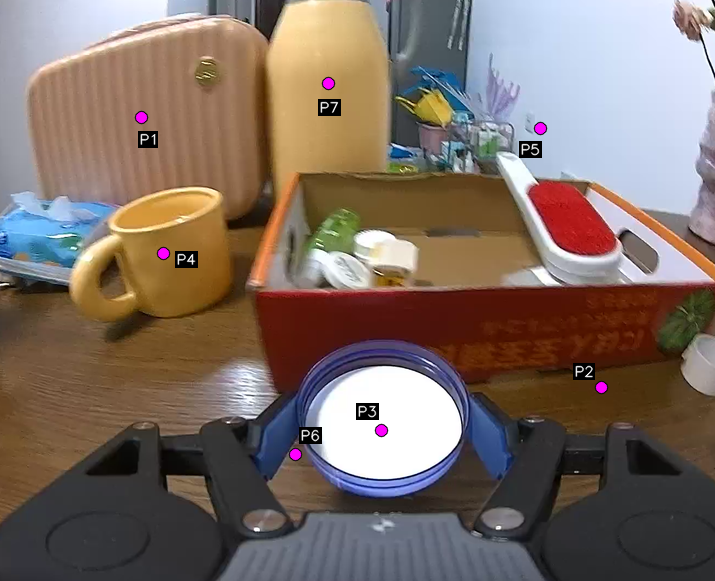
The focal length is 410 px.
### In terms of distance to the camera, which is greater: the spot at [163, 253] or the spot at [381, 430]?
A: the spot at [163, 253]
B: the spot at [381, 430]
A

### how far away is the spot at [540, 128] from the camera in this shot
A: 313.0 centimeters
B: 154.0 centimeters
B

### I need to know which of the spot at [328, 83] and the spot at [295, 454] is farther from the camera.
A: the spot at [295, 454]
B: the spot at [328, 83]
B

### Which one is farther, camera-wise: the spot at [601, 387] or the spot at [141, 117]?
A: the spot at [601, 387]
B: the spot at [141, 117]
B

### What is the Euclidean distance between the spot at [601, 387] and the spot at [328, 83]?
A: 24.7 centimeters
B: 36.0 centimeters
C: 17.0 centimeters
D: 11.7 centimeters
B

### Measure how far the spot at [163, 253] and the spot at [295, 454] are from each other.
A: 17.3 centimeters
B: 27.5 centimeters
A

